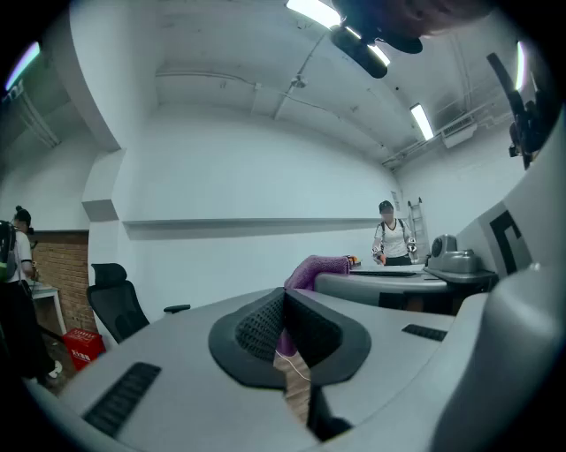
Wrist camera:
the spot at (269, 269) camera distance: 1.4 m.
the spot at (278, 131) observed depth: 1.7 m.
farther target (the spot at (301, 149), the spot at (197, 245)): The spot at (301, 149).
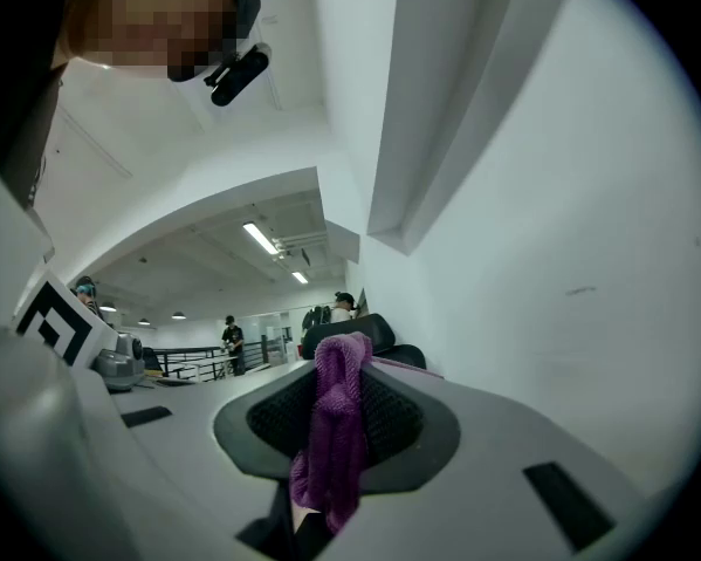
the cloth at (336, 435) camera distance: 0.1 m.
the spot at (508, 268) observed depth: 0.3 m.
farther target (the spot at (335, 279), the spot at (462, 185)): The spot at (335, 279).
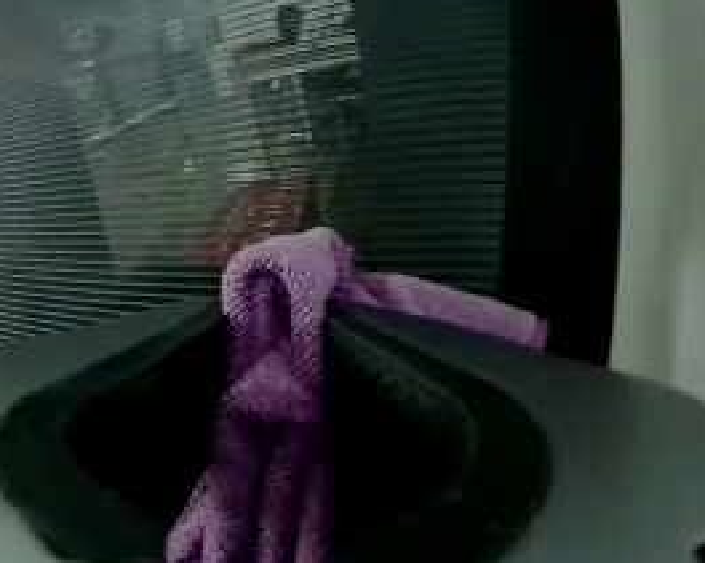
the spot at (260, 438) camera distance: 0.1 m.
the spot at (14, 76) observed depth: 0.2 m.
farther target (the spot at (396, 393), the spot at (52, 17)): The spot at (52, 17).
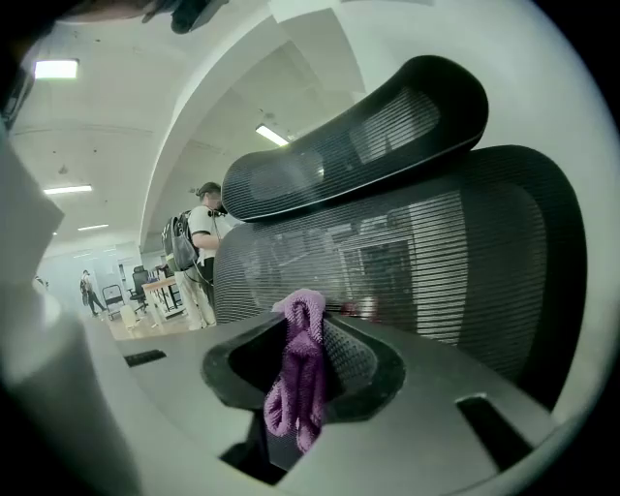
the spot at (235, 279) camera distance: 0.2 m.
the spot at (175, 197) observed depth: 3.5 m.
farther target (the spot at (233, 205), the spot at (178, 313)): The spot at (178, 313).
